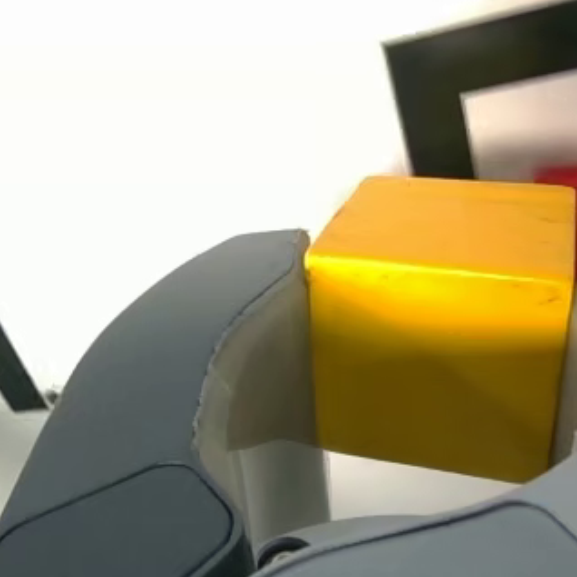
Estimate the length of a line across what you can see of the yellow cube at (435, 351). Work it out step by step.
True span ≈ 5.0 cm
Endpoints: (430, 466), (444, 180)
Span in the image = √((444 - 430)² + (466 - 180)²) = 286 px
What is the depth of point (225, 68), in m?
0.203
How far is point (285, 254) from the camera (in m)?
0.110
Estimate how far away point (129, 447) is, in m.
0.079
